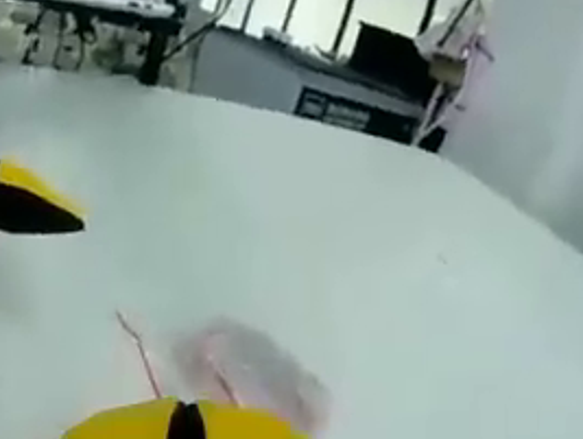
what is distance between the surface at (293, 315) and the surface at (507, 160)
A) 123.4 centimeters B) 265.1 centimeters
B) 265.1 centimeters
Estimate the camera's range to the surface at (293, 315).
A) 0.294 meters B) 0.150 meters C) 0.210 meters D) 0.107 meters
A) 0.294 meters
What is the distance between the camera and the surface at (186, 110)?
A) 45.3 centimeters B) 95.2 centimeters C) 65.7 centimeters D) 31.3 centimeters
C) 65.7 centimeters
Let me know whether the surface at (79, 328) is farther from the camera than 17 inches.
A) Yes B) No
B) No
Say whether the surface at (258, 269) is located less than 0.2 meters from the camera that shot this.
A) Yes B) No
B) No
